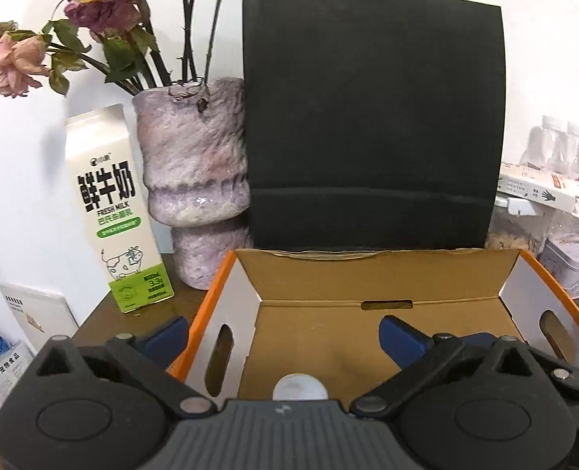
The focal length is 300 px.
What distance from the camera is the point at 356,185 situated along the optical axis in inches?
11.05

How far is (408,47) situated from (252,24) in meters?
0.14

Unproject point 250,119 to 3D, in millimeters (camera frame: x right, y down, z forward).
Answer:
(-37, -110, 268)

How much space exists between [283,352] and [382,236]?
15.1cm

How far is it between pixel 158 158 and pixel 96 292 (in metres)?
0.47

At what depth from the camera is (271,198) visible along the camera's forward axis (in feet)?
0.97

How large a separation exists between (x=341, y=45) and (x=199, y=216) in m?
0.21

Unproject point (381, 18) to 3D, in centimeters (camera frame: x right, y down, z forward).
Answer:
(8.3, -19.5, 20.7)

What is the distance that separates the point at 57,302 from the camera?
0.60m

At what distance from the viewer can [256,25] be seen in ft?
0.74

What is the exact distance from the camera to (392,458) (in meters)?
0.04

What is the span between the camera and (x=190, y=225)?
0.30 meters

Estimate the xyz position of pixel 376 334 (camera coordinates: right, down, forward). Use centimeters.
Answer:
(8.7, 9.8, 27.7)

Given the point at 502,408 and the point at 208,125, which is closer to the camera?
the point at 502,408

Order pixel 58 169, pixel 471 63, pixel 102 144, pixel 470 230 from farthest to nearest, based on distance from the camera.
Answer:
pixel 58 169, pixel 470 230, pixel 102 144, pixel 471 63

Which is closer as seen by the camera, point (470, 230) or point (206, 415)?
point (206, 415)

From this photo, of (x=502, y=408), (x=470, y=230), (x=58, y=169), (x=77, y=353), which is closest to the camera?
(x=502, y=408)

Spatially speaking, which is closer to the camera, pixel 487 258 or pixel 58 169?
pixel 487 258

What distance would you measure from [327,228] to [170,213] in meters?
0.16

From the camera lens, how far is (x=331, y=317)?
0.990 ft

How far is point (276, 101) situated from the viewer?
0.842 ft

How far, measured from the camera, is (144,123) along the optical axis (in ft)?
0.86

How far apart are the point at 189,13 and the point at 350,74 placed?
6.03 inches
